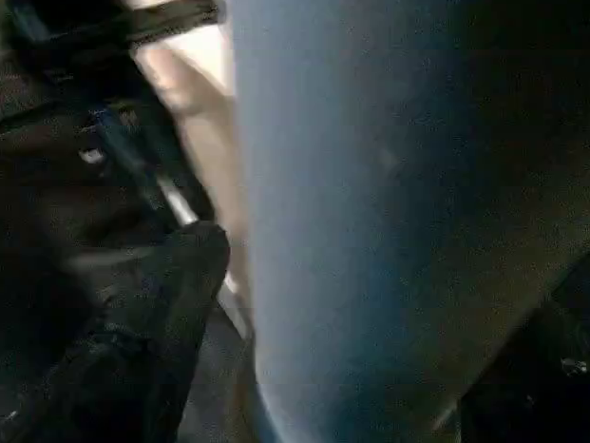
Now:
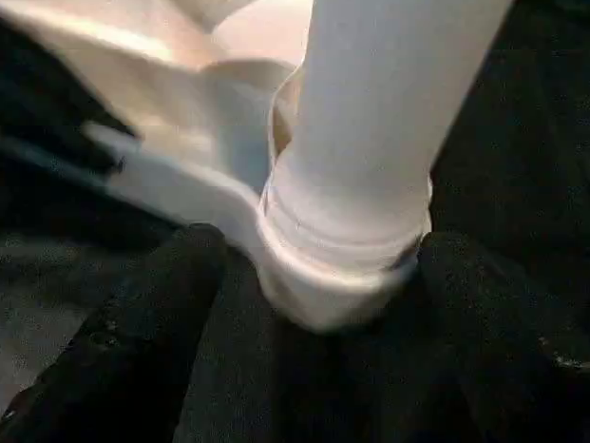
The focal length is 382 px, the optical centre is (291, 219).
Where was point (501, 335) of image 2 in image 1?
on the gripper
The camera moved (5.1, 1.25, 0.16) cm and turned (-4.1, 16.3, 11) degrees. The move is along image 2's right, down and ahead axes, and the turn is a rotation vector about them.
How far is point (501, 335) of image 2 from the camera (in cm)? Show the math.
Match in image 1: it moves with the camera, so can't triangulate
Estimated depth ≈ 6.9 cm
